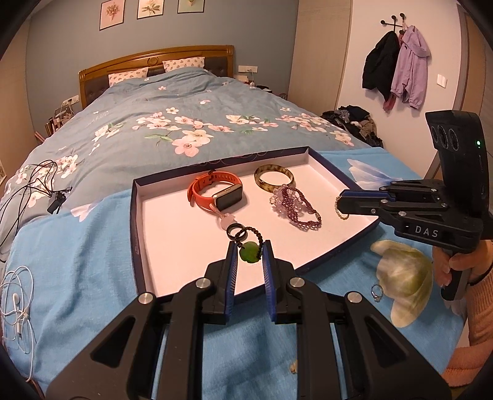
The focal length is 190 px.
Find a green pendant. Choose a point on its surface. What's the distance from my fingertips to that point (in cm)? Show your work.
Where the fingertips would meet: pixel (248, 247), depth ≈ 13.1 cm
Green pendant: pixel (250, 253), depth ≈ 12.3 cm
Forward = object depth - fingertip depth = 12.3 - 13.1 = -0.8 cm
Right of the fingertips ≈ 0.2 cm
Down from the fingertips ≈ 0.2 cm
Total distance = sqrt(forward^2 + right^2 + down^2) = sqrt((-0.8)^2 + 0.2^2 + 0.2^2) = 0.8 cm
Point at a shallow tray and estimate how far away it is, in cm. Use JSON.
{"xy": [139, 215], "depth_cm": 20.3}
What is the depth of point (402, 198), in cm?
15.8
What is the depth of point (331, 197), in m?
0.273
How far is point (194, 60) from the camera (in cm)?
148.4
